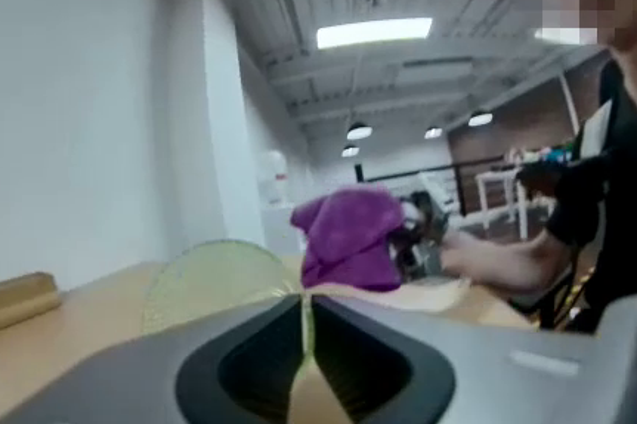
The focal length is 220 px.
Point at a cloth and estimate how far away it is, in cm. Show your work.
Position in the image: (346, 226)
Endpoints: (344, 283), (348, 188)
Apparent size = √((348 - 344)² + (283 - 188)²) = 95 px
Actual size ≈ 9.7 cm
Depth = focal length · actual size / apparent size = 220 · 9.7 / 95 = 22.5 cm
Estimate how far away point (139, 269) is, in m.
0.655
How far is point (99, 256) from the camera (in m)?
0.599
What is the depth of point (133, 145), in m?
0.825
